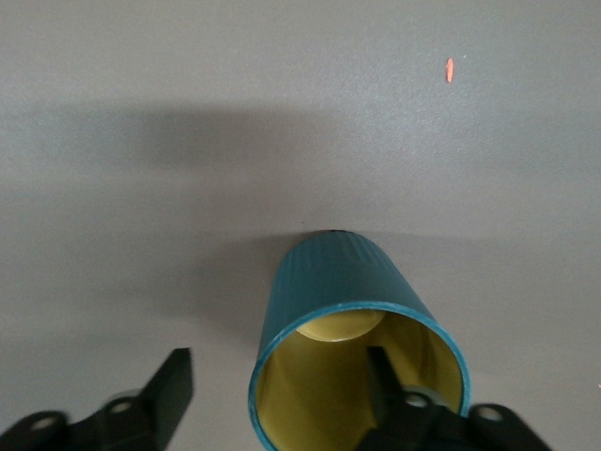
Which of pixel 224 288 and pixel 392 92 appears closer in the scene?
pixel 392 92

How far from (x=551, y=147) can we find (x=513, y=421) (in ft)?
0.542

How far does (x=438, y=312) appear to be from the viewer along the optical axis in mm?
229

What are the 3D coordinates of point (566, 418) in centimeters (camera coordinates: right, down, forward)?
(18.3, 13.3, 25.0)

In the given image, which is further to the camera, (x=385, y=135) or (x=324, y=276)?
(x=385, y=135)

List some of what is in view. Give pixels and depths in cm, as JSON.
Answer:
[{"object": "cup", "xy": [352, 339], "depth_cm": 22.5}]

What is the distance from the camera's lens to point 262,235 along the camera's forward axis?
21.6cm

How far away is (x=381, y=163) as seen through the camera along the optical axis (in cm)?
20.5

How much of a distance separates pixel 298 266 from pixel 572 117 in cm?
17.1

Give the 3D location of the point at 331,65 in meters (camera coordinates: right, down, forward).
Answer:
(0.015, -0.085, 0.191)

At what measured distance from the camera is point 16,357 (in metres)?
0.238

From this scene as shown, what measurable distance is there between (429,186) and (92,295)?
0.709 ft

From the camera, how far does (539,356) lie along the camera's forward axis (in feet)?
0.779

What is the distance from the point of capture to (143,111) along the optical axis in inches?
7.78

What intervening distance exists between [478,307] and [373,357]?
12.0 cm

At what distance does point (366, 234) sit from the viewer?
0.216 meters

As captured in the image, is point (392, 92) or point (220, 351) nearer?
point (392, 92)

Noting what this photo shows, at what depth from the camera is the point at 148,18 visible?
185mm
